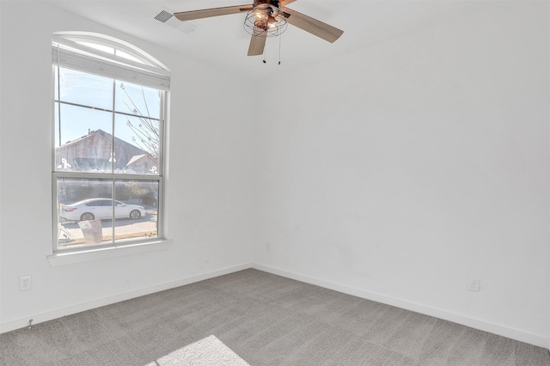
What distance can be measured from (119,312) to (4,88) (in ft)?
6.91

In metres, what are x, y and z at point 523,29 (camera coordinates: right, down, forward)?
(1.98, -1.22, 2.49)

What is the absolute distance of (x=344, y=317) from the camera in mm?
2910

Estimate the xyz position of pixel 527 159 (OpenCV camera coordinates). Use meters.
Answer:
(2.01, -0.19, 2.48)

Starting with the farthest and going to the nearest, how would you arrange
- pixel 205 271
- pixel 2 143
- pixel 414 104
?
1. pixel 205 271
2. pixel 414 104
3. pixel 2 143

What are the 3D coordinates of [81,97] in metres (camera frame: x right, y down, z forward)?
(-1.85, -0.82, 2.98)

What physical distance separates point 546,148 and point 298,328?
2439 millimetres

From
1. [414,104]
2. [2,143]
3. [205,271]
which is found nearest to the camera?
[2,143]

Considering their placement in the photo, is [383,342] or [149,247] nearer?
[383,342]

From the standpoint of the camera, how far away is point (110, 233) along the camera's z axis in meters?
3.20

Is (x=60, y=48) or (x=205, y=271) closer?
(x=60, y=48)

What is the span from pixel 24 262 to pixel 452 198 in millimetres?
3720

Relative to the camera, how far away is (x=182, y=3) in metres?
2.56

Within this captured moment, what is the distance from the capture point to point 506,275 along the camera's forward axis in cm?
256

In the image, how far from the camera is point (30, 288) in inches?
102

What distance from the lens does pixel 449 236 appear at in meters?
2.85

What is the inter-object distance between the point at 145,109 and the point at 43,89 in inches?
38.4

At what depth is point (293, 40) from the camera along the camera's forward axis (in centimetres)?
322

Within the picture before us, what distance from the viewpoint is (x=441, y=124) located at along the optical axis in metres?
2.89

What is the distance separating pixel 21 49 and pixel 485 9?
3858mm

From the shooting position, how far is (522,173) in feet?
8.20

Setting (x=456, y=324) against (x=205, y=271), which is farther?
(x=205, y=271)

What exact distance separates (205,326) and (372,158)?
2.32 meters
